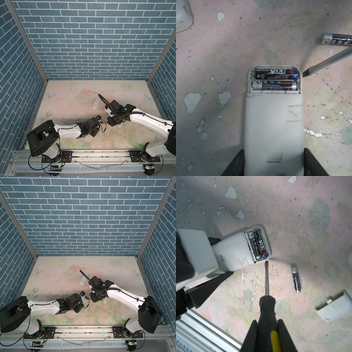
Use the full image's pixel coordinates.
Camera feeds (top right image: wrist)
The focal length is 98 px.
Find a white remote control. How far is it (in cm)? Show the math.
Pixel: (273, 122)
Opposite edges: (244, 120), (303, 120)
Size in the image = 303 - 244 = 59 px
True size ≈ 5.2 cm
Depth = focal length × true size / size in the image = 98 × 5.2 / 59 = 8.6 cm
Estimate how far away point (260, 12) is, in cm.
12.0
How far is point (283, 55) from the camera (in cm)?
11.3
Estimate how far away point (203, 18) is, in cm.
12.1
